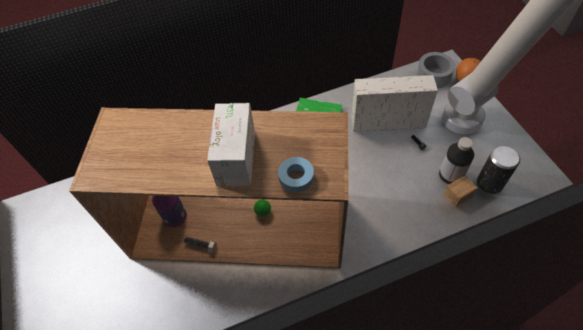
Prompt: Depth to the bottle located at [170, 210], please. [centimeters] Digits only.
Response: 105.7

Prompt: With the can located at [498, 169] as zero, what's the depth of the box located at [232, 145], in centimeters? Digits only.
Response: -29.3

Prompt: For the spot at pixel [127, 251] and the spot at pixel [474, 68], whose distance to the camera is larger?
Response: spot at pixel [474, 68]

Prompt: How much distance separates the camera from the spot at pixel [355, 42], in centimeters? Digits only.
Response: 170.1

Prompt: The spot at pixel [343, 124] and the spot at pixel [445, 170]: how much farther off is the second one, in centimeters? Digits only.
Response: 25.4

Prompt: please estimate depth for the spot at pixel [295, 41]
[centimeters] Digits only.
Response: 158.1

